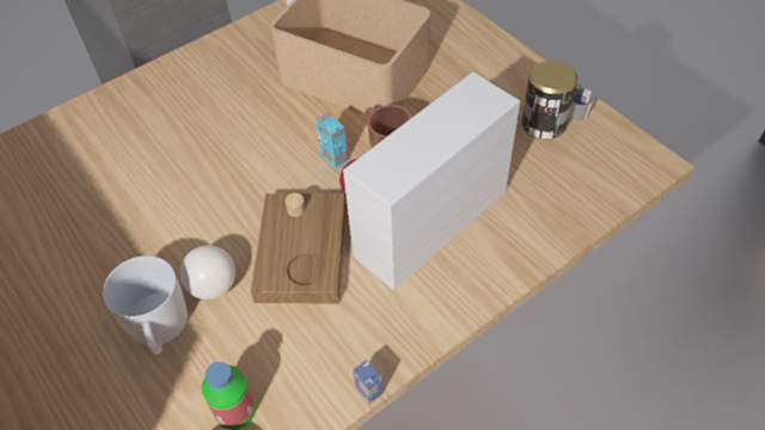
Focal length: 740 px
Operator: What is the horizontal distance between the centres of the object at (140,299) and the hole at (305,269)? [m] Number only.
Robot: 0.213
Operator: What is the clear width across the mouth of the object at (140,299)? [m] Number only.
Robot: 0.090
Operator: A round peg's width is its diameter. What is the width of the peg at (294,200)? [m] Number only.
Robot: 0.027
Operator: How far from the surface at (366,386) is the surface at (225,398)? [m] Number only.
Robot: 0.169
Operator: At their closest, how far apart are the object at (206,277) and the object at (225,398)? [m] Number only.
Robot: 0.129
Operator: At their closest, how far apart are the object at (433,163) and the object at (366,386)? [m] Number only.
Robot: 0.136
